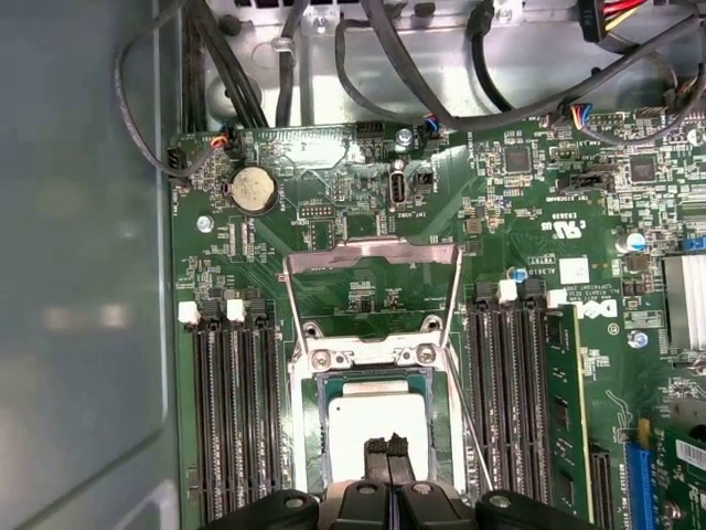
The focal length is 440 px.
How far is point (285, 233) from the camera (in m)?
0.203
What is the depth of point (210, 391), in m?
0.196
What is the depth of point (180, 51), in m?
0.221
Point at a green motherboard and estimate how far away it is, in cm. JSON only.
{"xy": [555, 225], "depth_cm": 20.1}
